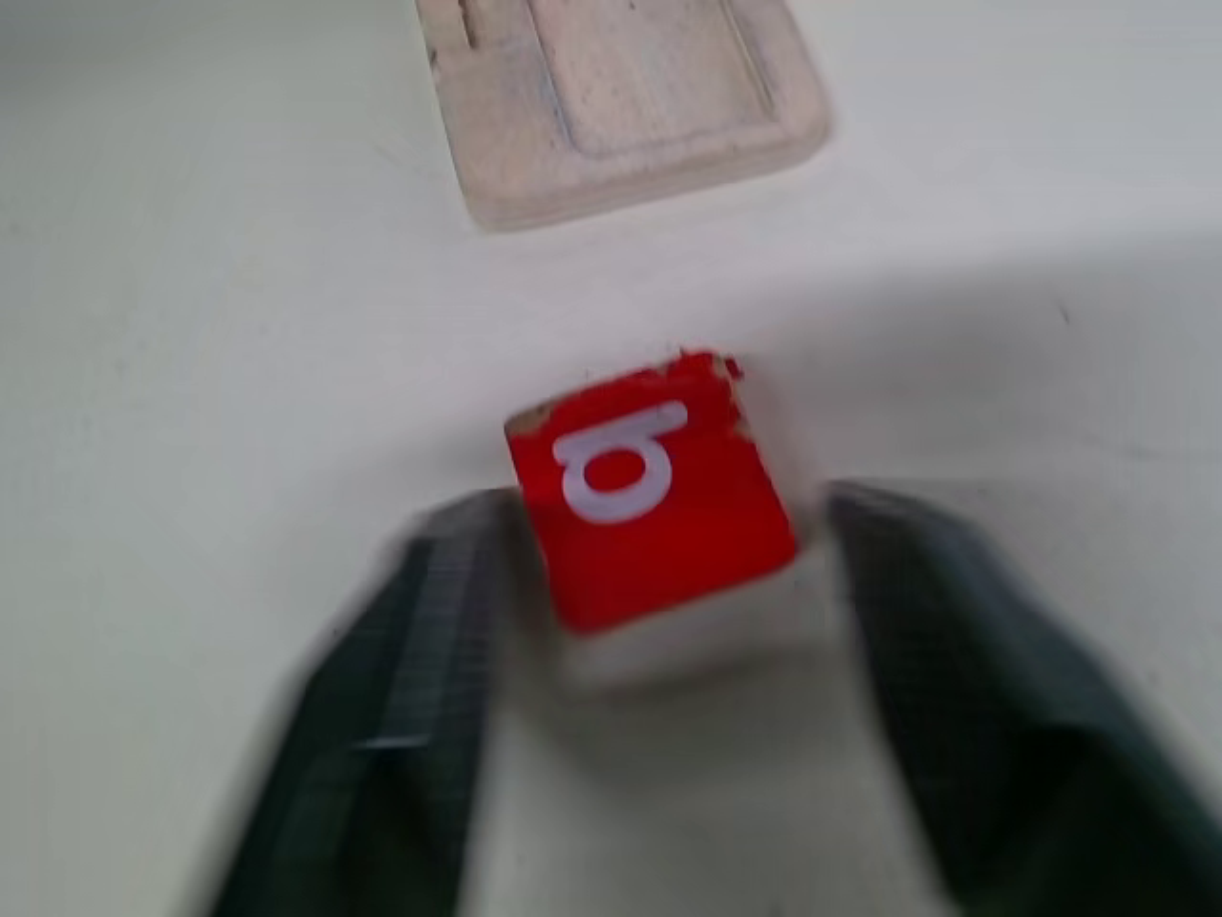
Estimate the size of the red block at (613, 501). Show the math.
Real span ≈ 3.2 cm
Endpoints: (535, 528), (756, 454)
Span in pixels = √((756 - 535)² + (528 - 454)²) = 233 px
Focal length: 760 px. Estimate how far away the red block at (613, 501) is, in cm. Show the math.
Depth = focal length · real span / span in pixels = 760 · 3.2 / 233 = 10.4 cm
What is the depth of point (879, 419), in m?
0.107
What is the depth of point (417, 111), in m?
0.127
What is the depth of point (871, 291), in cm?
11.4
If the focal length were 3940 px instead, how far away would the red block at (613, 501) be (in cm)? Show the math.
Depth = focal length · real span / span in pixels = 3940 · 3.2 / 233 = 54.1 cm
